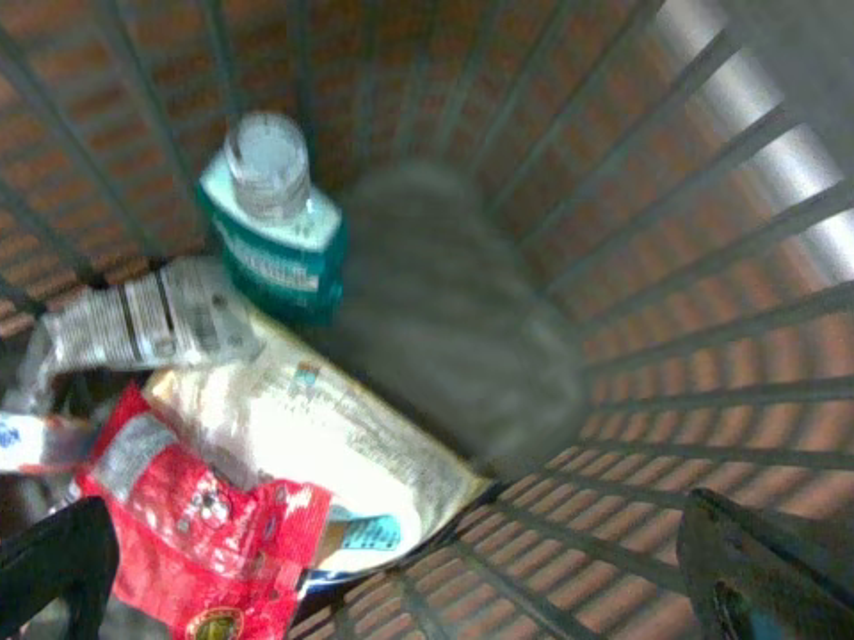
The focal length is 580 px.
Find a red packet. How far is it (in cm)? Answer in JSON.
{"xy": [216, 541], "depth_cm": 27.3}
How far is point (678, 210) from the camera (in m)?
0.27
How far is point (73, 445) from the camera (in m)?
0.31
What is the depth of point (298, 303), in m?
0.34
